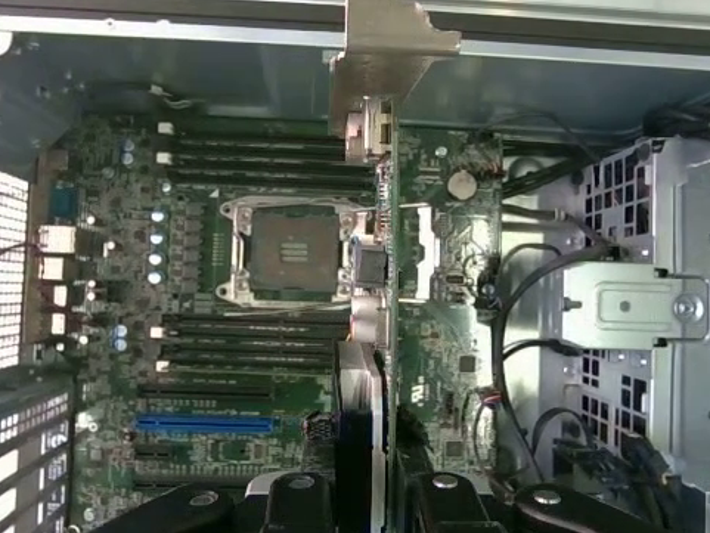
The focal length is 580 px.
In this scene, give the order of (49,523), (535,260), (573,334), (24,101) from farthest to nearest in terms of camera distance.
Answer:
(535,260)
(49,523)
(573,334)
(24,101)

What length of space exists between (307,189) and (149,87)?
4.67 inches

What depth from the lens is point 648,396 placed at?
0.333 meters

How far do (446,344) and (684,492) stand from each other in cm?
15.9

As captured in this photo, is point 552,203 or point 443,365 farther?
point 552,203

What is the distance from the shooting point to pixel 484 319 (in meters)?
0.404

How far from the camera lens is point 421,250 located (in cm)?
36.5

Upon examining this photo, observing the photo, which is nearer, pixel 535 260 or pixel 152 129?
pixel 152 129

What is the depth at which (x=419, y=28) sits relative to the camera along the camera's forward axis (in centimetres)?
12.7

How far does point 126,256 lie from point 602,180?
1.070 ft

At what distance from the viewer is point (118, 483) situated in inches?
15.01

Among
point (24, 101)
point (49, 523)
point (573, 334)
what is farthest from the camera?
point (49, 523)

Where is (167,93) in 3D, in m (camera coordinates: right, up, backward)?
(-0.116, 0.107, -0.356)

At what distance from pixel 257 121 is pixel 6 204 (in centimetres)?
16.3

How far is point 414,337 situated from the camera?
0.400 m

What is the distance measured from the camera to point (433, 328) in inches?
15.81

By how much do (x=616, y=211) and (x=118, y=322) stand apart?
1.098 ft

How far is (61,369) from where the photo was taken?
0.377 m

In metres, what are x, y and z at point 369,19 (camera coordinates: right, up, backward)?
(0.003, 0.054, -0.127)

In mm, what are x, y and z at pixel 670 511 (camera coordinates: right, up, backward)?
(172, -134, -320)

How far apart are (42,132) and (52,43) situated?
77mm

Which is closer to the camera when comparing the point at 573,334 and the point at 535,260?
the point at 573,334

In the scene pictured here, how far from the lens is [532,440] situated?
413 millimetres
